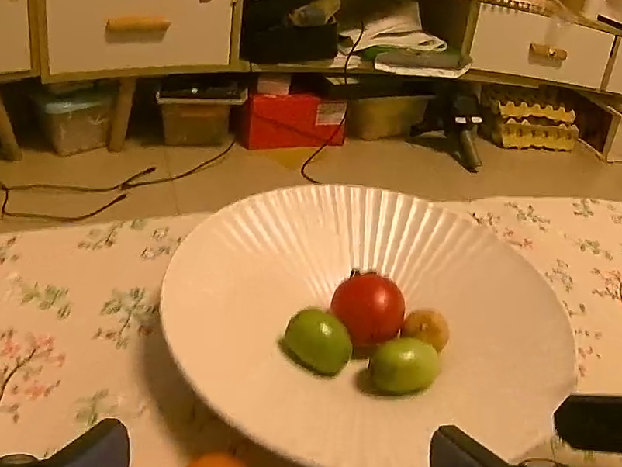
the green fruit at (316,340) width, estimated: 3 centimetres
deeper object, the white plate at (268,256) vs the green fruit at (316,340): the white plate
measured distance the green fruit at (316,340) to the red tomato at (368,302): 3 centimetres
